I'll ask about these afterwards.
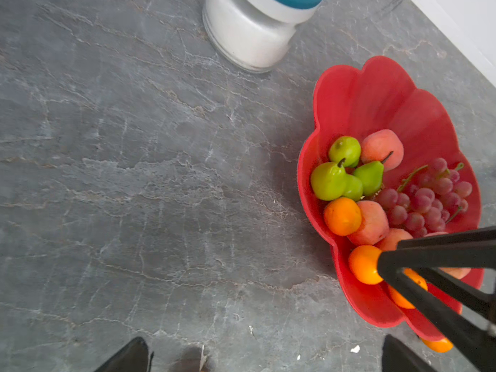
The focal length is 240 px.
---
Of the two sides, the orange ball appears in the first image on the right.
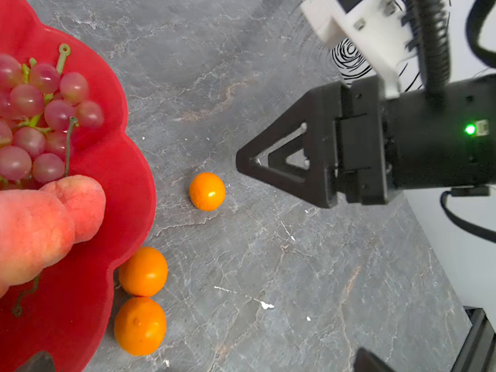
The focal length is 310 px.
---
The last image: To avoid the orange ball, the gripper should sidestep right.
